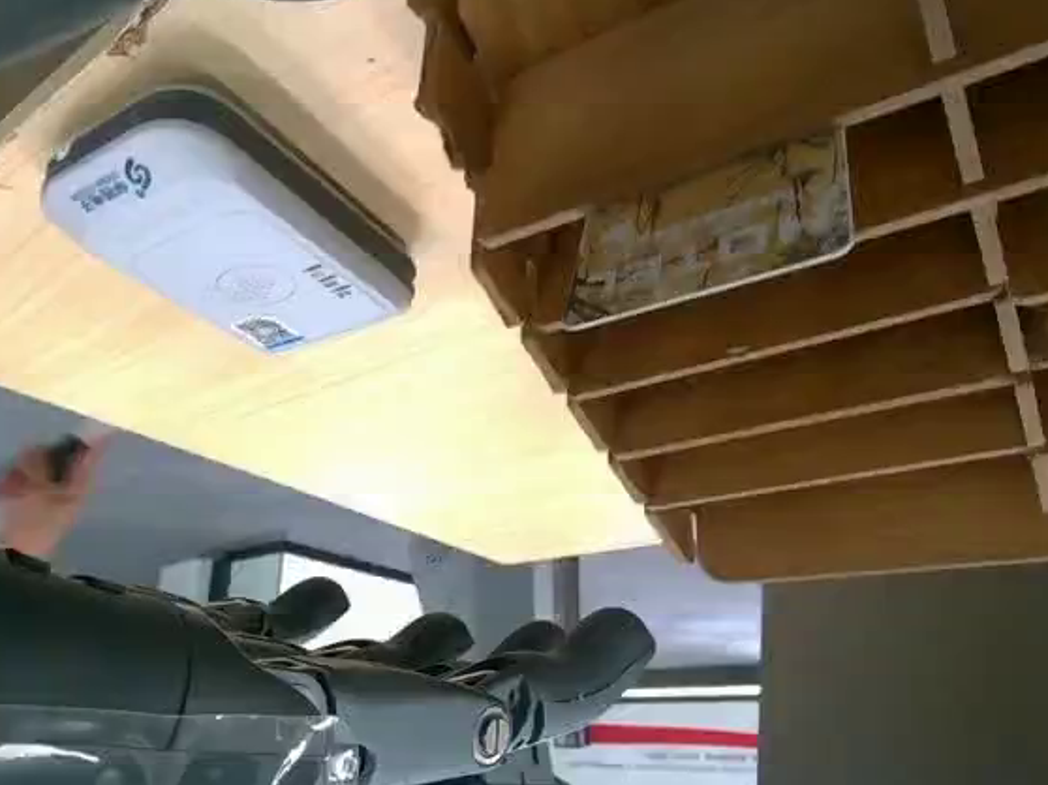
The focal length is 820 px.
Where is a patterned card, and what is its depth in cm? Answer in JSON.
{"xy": [712, 226], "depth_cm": 15.6}
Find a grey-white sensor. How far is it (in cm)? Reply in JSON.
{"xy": [226, 226], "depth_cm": 28.1}
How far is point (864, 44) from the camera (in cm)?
15.4
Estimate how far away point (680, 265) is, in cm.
15.3
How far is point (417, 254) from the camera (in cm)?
34.2
